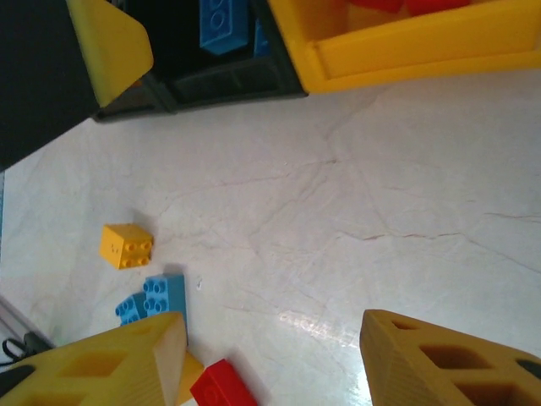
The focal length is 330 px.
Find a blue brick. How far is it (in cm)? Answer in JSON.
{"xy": [222, 17], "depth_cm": 23.6}
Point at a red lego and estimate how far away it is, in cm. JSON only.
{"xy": [221, 386], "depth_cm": 24.3}
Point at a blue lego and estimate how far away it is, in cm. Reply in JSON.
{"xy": [130, 310], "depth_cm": 31.7}
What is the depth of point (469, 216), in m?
0.169
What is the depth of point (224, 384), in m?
0.246
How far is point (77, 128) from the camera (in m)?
0.422
